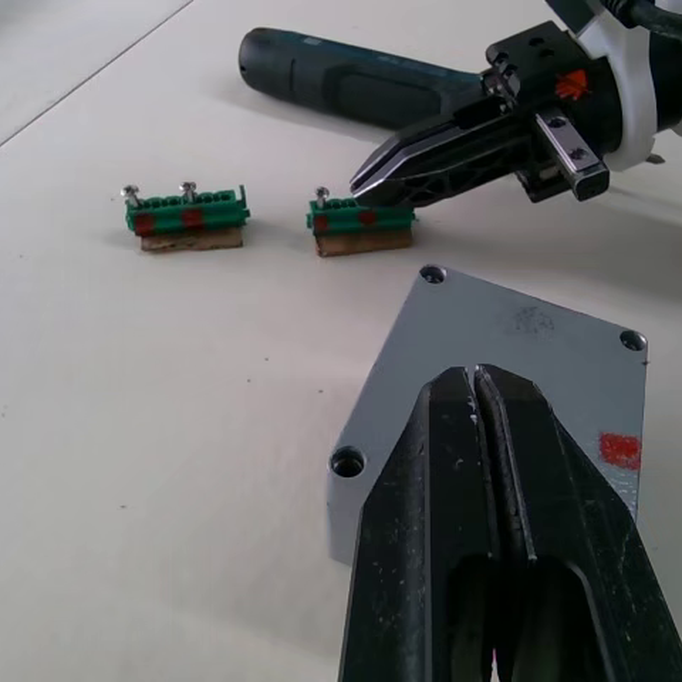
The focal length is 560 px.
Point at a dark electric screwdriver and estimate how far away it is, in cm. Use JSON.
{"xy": [387, 91], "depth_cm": 28.4}
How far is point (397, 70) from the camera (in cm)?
28.5
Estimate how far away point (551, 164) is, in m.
0.219
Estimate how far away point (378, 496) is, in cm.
6.6
